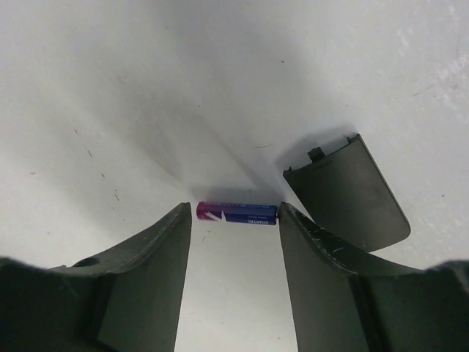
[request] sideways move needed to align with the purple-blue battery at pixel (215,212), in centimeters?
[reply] left by 1.1 cm
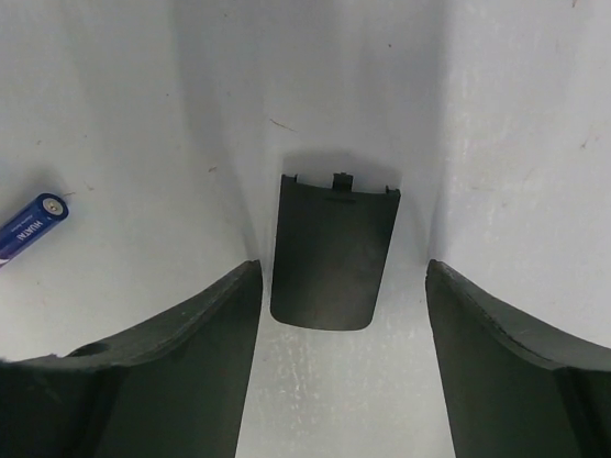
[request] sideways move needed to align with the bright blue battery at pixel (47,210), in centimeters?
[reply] left by 9.6 cm
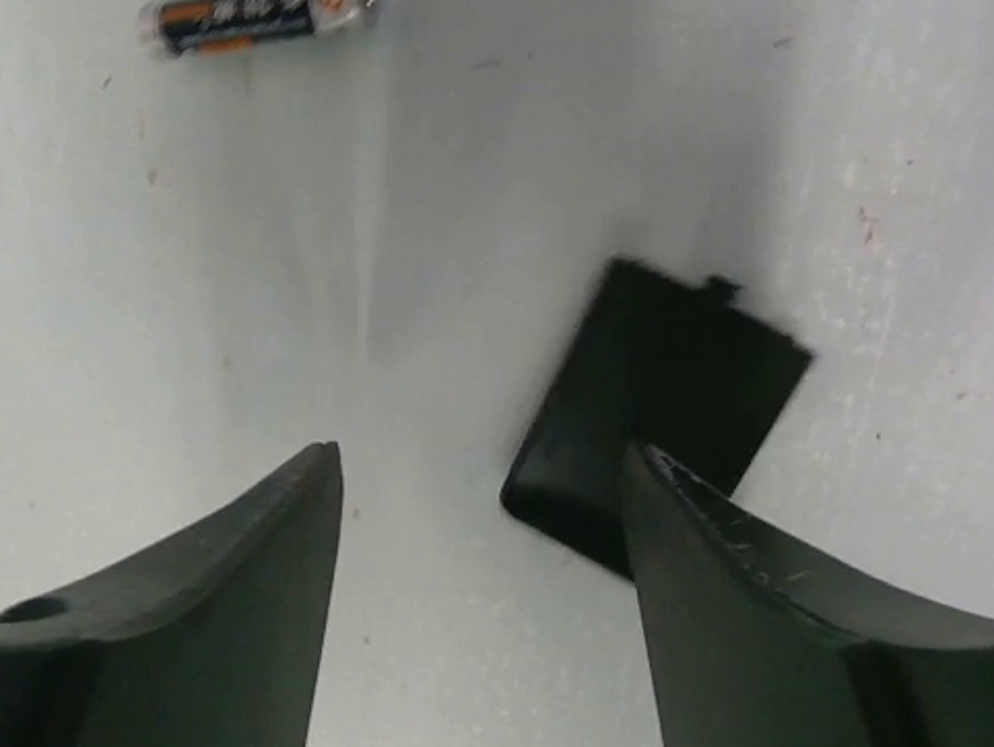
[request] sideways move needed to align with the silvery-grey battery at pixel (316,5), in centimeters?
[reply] left by 2.8 cm
